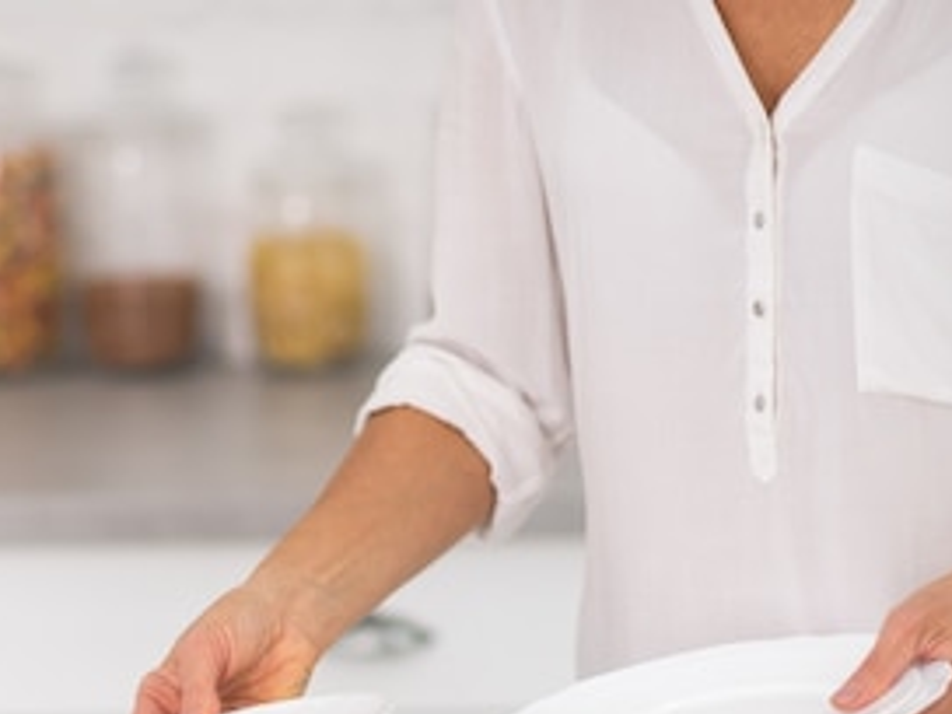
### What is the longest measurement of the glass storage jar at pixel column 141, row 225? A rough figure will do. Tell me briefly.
Best guess, 0.3 m.

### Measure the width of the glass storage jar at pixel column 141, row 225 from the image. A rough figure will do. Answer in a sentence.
I'd say 0.1 m.

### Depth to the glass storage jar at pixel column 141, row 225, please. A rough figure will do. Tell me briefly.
Depth: 4.5 m.

